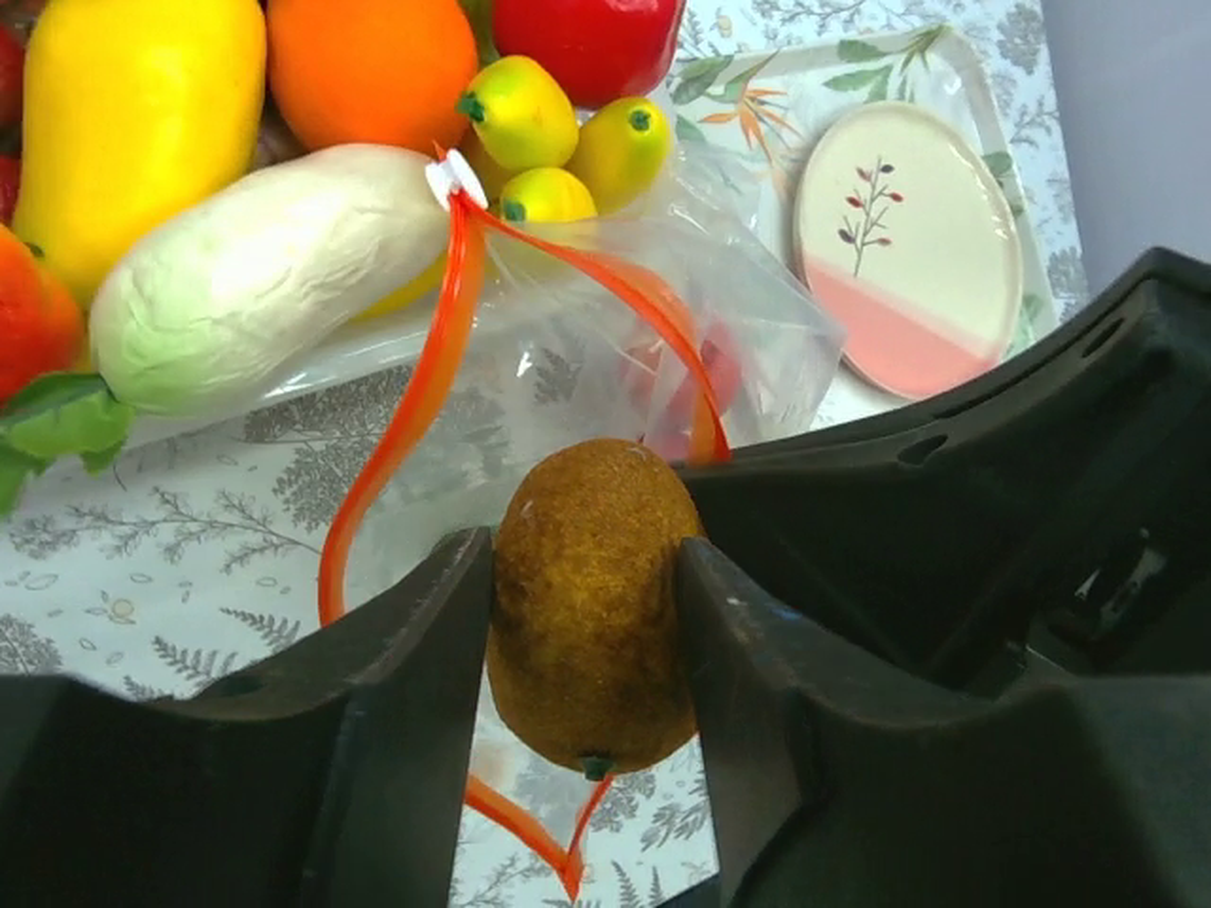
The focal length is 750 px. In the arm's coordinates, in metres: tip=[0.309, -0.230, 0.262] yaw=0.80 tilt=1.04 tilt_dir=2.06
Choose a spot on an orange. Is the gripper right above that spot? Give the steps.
Orange: pixel (369, 67)
Spot straight below the gripper: (584, 550)
Offset right in the picture ≈ -0.027 m
Offset up in the picture ≈ 0.154 m
Picture right, in the arm's axes = (cos(yaw), sin(yaw)) = (cos(0.80), sin(0.80)) = (0.697, 0.717)
Picture up, in the arm's axes = (-sin(yaw), cos(yaw)) = (-0.717, 0.697)
Move = offset right × picture right + offset up × picture up = -0.027 × (0.697, 0.717) + 0.154 × (-0.717, 0.697) = (-0.129, 0.088) m
Target = tip + move = (0.309, -0.230) + (-0.129, 0.088) = (0.180, -0.142) m
Distance to move = √((-0.129)² + 0.088²) = 0.156 m
Lined up (within 0.02 m)? 0.156 ≥ 0.02, so no
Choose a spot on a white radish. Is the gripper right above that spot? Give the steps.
White radish: pixel (265, 284)
Spot straight below the gripper: (584, 550)
Offset right in the picture ≈ -0.056 m
Offset up in the picture ≈ 0.073 m
Picture right, in the arm's axes = (cos(yaw), sin(yaw)) = (cos(0.80), sin(0.80)) = (0.697, 0.717)
Picture up, in the arm's axes = (-sin(yaw), cos(yaw)) = (-0.717, 0.697)
Move = offset right × picture right + offset up × picture up = -0.056 × (0.697, 0.717) + 0.073 × (-0.717, 0.697) = (-0.091, 0.011) m
Target = tip + move = (0.309, -0.230) + (-0.091, 0.011) = (0.218, -0.219) m
Distance to move = √((-0.091)² + 0.011²) = 0.092 m
Lined up (within 0.02 m)? 0.092 ≥ 0.02, so no
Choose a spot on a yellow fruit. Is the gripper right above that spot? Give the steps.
Yellow fruit: pixel (133, 114)
Spot straight below the gripper: (584, 550)
Offset right in the picture ≈ -0.093 m
Offset up in the picture ≈ 0.126 m
Picture right, in the arm's axes = (cos(yaw), sin(yaw)) = (cos(0.80), sin(0.80)) = (0.697, 0.717)
Picture up, in the arm's axes = (-sin(yaw), cos(yaw)) = (-0.717, 0.697)
Move = offset right × picture right + offset up × picture up = -0.093 × (0.697, 0.717) + 0.126 × (-0.717, 0.697) = (-0.155, 0.021) m
Target = tip + move = (0.309, -0.230) + (-0.155, 0.021) = (0.154, -0.209) m
Distance to move = √((-0.155)² + 0.021²) = 0.156 m
Lined up (within 0.02 m)? 0.156 ≥ 0.02, so no
